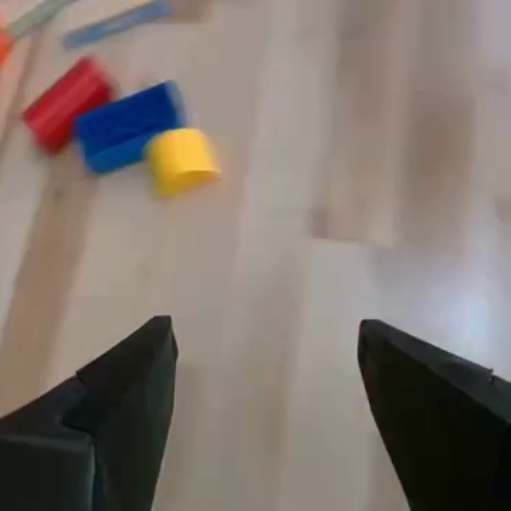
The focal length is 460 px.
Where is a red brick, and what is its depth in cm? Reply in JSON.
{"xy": [64, 104], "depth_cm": 28.4}
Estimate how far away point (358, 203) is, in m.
0.259
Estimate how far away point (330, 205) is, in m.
0.262
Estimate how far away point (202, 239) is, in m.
0.271
